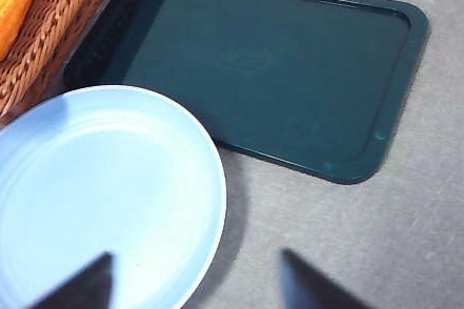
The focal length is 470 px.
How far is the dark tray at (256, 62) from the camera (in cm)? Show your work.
Real span ≈ 26.2 cm
Edges: (105, 8), (405, 104)
Apparent span = √((405 − 105)² + (104 − 8)²) = 315 px
Distance from the camera = focal length × real span ÷ apparent span = 470 × 26.2 ÷ 315 = 39.1 cm
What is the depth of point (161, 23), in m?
0.41
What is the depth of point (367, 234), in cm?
29.8
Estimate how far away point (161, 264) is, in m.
0.32
